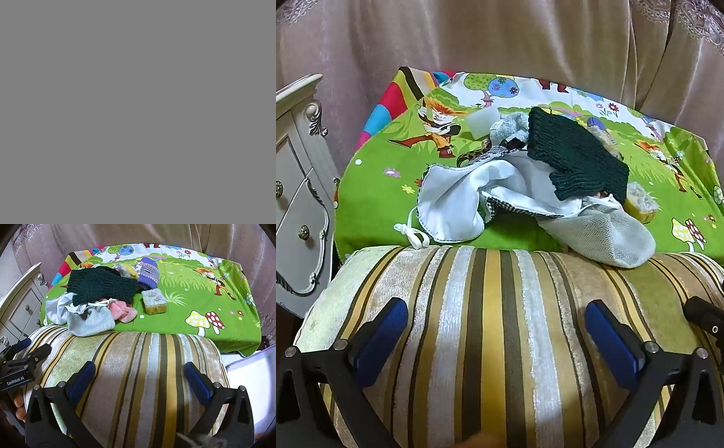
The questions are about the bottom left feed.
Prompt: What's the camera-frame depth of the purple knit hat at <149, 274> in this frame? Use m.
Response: 0.271 m

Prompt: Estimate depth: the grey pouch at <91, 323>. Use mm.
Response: 170 mm

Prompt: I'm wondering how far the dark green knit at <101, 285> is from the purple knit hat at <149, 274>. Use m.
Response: 0.147 m

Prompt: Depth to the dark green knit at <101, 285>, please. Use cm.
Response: 19.6 cm

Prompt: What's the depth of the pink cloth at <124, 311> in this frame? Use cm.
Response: 21.4 cm

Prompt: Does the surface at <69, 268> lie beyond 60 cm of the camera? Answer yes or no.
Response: No

